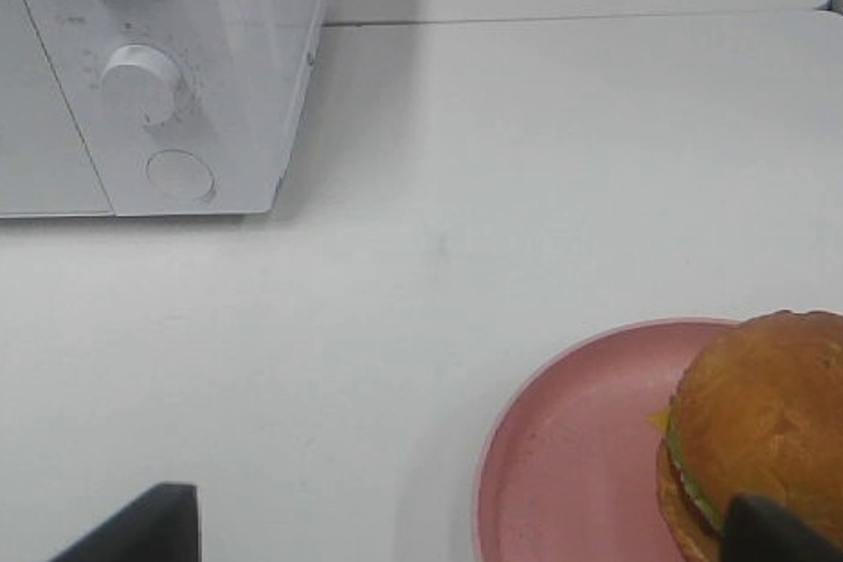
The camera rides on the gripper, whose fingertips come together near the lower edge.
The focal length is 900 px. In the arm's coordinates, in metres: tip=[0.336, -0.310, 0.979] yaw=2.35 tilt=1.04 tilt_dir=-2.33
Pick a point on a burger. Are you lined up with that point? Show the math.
Burger: pixel (818, 442)
Where the gripper would land if lowered straight down: below the image
Error right in the image ≈ 0.111 m
Error up in the image ≈ 0.100 m
Image right, in the arm's axes = (cos(yaw), sin(yaw)) = (cos(2.35), sin(2.35)) = (-0.703, 0.711)
Image up, in the arm's axes = (-sin(yaw), cos(yaw)) = (-0.711, -0.703)
Move = error right × image right + error up × image up = 0.111 × (-0.703, 0.711) + 0.100 × (-0.711, -0.703) = (-0.149, 0.009) m
Target = tip + move = (0.336, -0.310) + (-0.149, 0.009) = (0.187, -0.301) m
Distance to move = √((-0.149)² + 0.009²) = 0.149 m
Lined up (within 0.02 m)? 0.149 ≥ 0.02, so no
